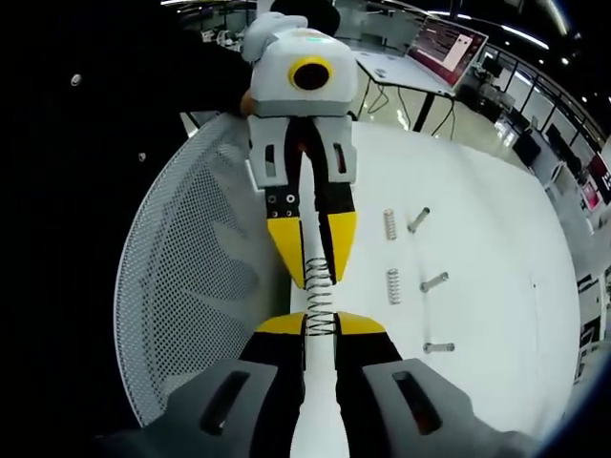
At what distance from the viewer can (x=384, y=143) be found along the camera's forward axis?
0.446 metres

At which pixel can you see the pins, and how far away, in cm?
[434,281], 23.6 cm

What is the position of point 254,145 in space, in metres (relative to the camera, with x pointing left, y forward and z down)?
(0.042, 0.131, -0.057)

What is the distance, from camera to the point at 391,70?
0.420 meters

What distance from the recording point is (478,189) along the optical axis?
0.398 meters

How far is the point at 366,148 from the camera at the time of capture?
42.9 cm

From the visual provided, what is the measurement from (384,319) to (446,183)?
344mm

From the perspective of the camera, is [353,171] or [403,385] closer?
[403,385]

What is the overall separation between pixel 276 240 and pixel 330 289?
0.538ft

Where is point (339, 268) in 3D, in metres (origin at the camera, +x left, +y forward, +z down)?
(-0.017, 0.132, 0.028)

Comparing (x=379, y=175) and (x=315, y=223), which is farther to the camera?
(x=379, y=175)

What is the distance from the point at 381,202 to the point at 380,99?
248.7 cm

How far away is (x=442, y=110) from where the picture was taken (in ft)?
7.704

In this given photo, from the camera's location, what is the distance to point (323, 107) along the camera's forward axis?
0.127m

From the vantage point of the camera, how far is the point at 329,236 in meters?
0.135

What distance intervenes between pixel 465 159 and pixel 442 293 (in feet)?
1.462

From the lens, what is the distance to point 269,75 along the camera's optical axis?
0.312 ft

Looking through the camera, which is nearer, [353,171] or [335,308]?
[353,171]
